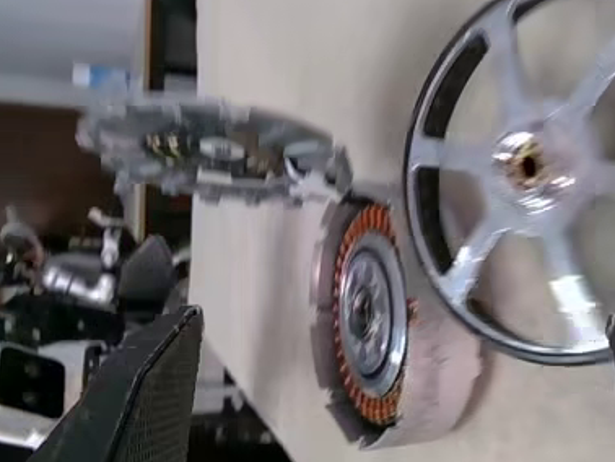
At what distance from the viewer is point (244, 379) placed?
51.5cm

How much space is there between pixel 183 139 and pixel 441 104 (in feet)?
0.287

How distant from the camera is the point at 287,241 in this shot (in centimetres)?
40.7

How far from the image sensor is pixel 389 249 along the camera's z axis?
0.676ft

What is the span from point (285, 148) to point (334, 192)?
29mm

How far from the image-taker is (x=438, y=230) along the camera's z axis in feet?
0.605

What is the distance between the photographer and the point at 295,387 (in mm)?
389

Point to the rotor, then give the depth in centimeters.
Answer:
[586, 163], 12.4 centimeters

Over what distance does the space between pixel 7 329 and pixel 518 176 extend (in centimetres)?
33.7

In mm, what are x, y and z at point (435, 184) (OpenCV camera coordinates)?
(37, -13, 186)

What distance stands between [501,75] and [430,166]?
38 millimetres

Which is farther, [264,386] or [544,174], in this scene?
[264,386]

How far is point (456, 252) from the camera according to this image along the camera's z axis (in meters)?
0.185

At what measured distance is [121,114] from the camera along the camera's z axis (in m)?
0.200

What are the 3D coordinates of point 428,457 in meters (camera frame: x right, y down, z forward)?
(0.044, 0.083, 0.231)

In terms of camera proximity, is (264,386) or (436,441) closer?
(436,441)

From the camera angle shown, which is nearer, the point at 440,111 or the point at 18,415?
the point at 440,111

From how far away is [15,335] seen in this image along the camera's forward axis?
1.242 feet
